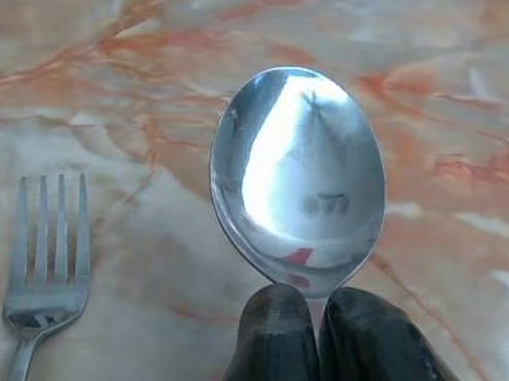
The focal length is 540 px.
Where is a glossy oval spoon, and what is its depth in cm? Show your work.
Position in the image: (298, 176)
Endpoints: (223, 114), (375, 244)
Size in pixels = sqrt((375 - 223)**2 + (244 - 114)**2) = 200 px
Actual size ~ 4.8 cm
Distance = focal length * actual size / size in pixels = 540 * 4.8 / 200 = 13.0 cm
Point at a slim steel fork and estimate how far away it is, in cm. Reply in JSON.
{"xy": [31, 315], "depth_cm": 14.9}
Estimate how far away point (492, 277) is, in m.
0.166
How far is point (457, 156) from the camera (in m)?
0.211
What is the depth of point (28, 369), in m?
0.138
